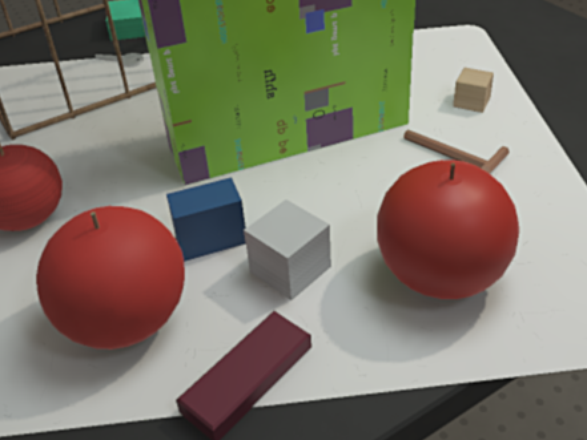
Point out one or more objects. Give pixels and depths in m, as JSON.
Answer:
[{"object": "cube", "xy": [473, 89], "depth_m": 0.546}, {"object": "block", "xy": [208, 218], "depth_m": 0.437}, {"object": "hex key", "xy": [457, 152], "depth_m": 0.509}]

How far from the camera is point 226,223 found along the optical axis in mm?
445

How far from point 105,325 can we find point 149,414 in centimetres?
5.2

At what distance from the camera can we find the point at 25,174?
0.452 metres

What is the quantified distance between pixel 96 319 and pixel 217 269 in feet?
0.333

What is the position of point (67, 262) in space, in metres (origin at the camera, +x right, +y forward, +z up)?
(-0.116, 0.362, -0.021)

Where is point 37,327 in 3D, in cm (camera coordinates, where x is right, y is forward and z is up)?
(-15.1, 42.0, -6.3)

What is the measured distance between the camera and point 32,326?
1.383ft

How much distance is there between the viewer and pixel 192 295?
43.1 cm

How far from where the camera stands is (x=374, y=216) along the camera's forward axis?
0.474m

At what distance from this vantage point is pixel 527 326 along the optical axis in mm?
398

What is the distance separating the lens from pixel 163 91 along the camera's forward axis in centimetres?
47.2

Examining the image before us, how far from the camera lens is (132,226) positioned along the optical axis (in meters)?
0.375
